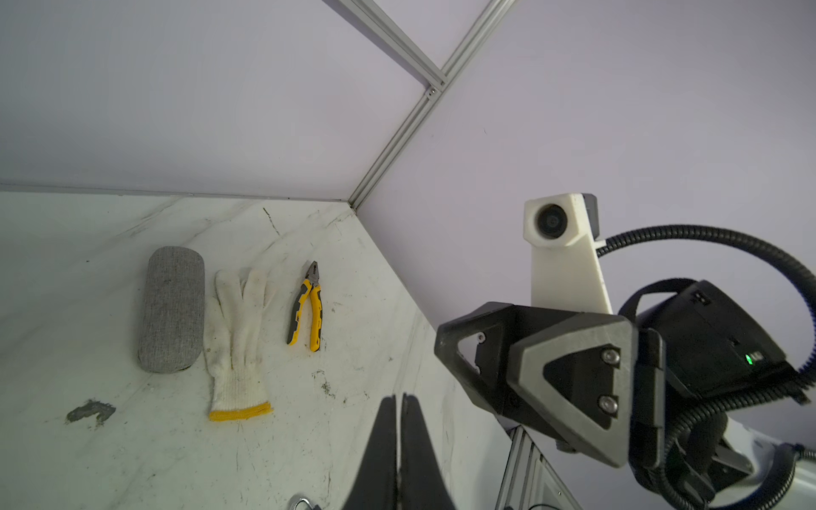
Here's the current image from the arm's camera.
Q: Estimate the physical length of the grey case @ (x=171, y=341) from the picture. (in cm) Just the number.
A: 16
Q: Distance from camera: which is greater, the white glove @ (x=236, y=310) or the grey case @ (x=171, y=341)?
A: white glove
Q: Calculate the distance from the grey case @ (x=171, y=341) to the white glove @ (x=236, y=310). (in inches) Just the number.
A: 4
